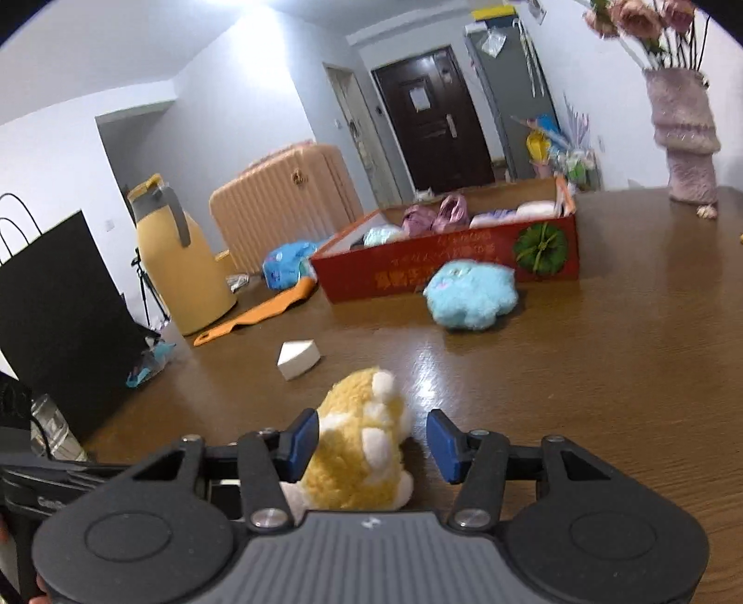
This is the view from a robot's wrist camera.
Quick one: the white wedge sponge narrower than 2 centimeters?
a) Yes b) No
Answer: b
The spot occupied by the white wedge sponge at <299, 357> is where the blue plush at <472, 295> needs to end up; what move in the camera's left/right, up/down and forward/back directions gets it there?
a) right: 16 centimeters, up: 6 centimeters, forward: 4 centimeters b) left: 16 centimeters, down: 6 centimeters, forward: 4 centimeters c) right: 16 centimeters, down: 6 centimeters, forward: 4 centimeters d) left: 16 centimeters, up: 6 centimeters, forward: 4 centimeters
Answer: b
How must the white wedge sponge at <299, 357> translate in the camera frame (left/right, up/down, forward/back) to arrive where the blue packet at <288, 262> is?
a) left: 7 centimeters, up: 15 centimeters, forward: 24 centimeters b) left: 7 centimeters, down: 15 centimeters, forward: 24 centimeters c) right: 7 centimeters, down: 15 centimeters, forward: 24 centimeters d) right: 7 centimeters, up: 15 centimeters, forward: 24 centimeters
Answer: a
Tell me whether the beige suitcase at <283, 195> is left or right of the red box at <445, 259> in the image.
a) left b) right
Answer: a
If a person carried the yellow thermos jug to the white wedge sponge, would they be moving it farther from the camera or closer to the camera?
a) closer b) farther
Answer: a
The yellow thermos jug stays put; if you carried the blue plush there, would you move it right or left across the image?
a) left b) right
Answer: a
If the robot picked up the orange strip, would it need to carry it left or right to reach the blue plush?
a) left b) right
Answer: b
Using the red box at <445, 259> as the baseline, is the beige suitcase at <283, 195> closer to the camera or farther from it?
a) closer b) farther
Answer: b
